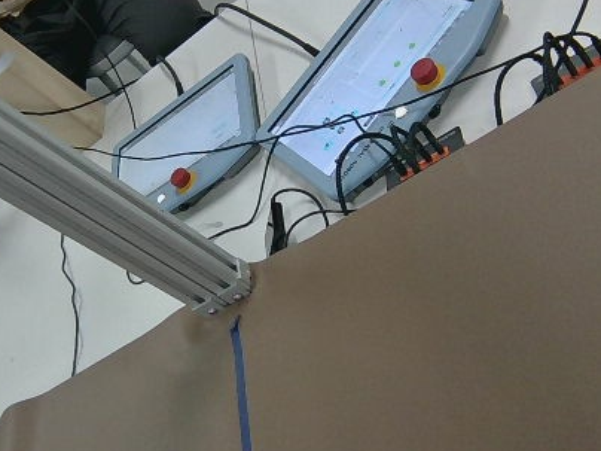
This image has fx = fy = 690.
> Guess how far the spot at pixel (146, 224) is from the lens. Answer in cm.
58.2 cm.
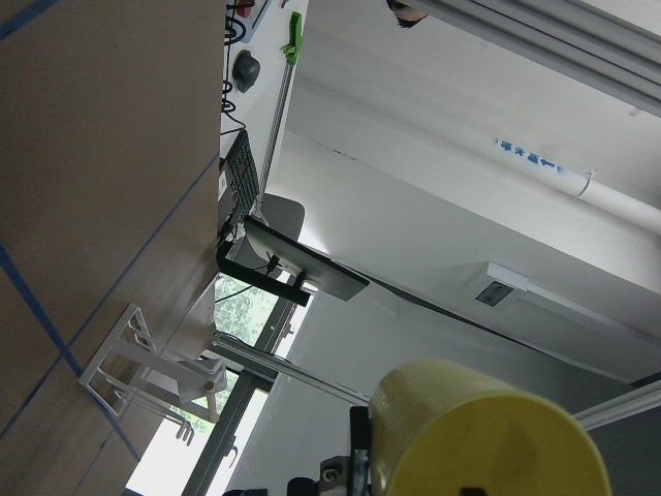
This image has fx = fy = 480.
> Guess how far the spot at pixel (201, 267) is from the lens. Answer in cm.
103.2 cm.
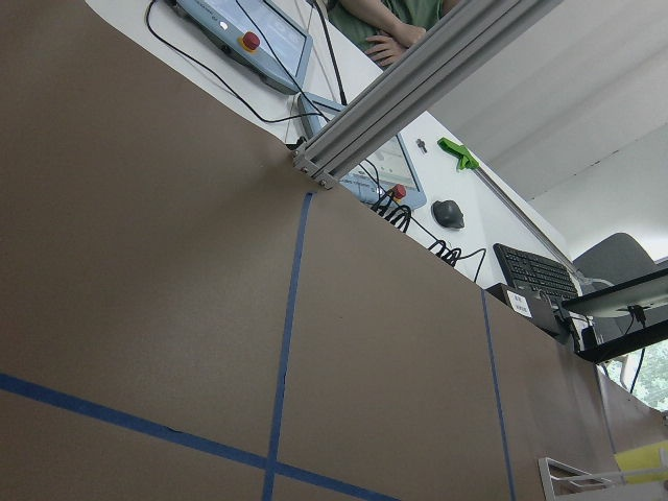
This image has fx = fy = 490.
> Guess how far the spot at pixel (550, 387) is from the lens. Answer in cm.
87.7 cm.
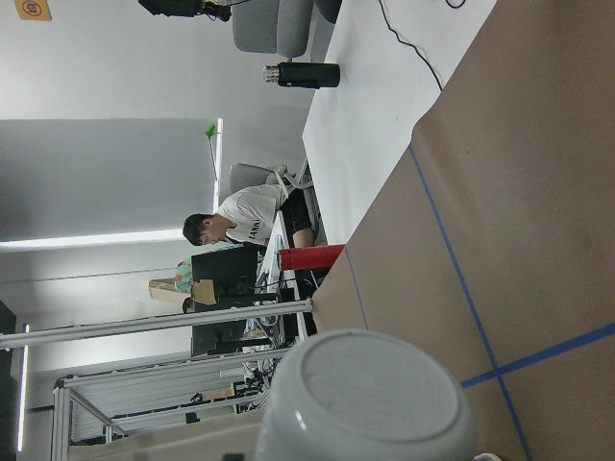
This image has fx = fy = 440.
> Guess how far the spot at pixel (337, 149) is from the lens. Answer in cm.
140.7 cm.
